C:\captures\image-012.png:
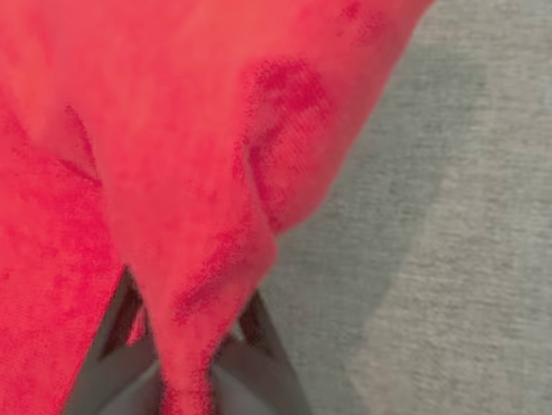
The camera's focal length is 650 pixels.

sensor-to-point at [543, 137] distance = 14.5 cm
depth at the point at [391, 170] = 14.8 cm
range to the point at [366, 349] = 14.0 cm
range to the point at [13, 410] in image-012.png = 11.1 cm
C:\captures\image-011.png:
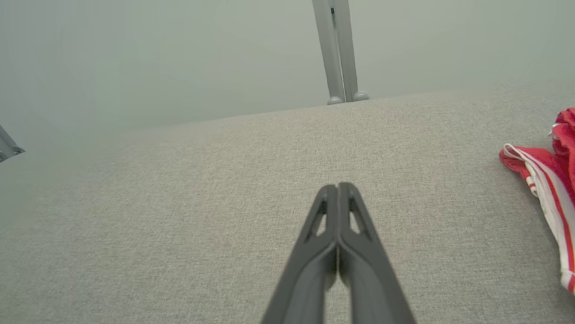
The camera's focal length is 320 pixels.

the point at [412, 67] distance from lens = 73.5 cm
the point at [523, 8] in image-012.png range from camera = 15.3 cm
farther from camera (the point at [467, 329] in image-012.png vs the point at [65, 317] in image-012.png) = the point at [467, 329] in image-012.png
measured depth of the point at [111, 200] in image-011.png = 38.9 cm
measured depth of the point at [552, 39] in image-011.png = 63.8 cm
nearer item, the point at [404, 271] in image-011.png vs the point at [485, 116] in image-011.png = the point at [404, 271] in image-011.png
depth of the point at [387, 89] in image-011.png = 77.5 cm
